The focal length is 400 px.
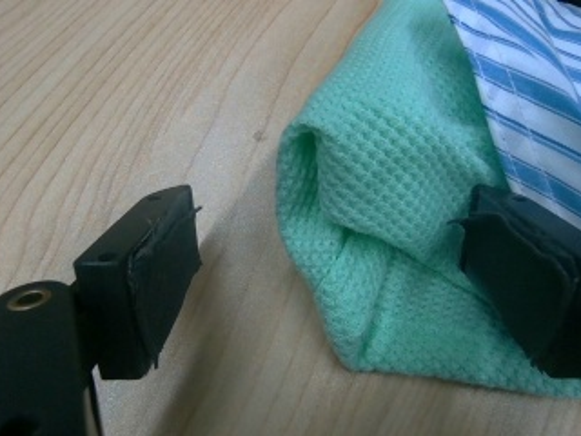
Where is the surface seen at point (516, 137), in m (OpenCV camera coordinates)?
(0.050, -0.018, 0.085)

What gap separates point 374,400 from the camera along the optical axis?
0.299 ft

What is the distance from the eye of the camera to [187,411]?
0.296 ft

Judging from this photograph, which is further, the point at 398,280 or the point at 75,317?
the point at 398,280

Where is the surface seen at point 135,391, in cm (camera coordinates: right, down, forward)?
(-3.6, 4.0, 9.2)

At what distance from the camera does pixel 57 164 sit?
0.381ft

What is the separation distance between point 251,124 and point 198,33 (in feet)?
0.143

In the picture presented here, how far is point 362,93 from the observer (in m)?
0.077

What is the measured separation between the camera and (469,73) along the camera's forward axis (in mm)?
88

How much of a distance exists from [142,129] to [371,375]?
0.095 m

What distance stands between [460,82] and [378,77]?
0.071 feet

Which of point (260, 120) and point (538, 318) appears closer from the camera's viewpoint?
point (538, 318)

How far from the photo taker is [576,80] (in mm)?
106

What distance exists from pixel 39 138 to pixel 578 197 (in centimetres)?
14.5

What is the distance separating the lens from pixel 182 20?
0.461 ft

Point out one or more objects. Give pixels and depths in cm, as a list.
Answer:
- green cloth [371, 209]: 7.7 cm

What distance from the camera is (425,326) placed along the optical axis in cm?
8.2

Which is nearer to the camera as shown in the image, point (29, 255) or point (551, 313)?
point (551, 313)
